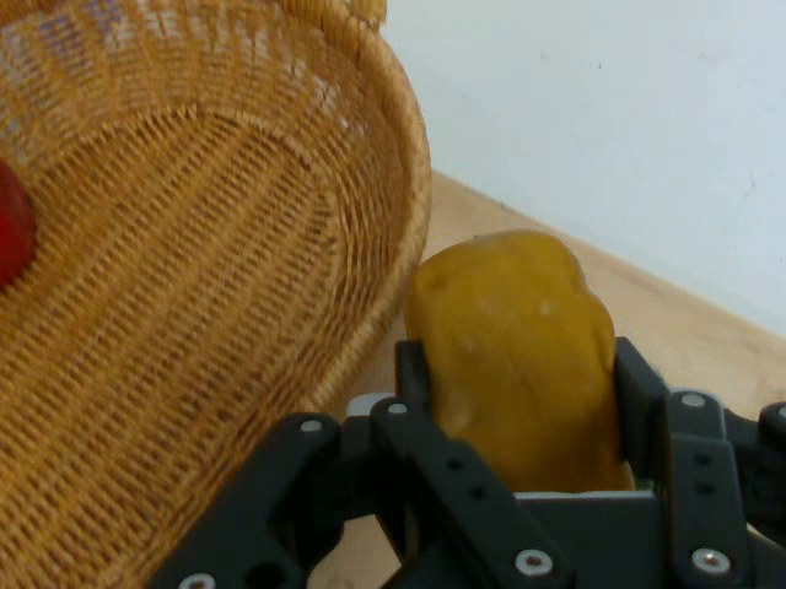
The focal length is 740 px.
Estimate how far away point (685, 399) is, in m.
0.146
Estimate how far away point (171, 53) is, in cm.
38.3
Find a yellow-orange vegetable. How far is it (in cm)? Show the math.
Location: (516, 349)
Edge pixels: (432, 377), (614, 354)
Size in pixels = √((614 − 432)² + (377 − 354)²) = 183 px
True size ≈ 4.3 cm
Distance from the camera = focal length × true size / size in pixels = 740 × 4.3 / 183 = 17.4 cm
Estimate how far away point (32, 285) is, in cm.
35.5
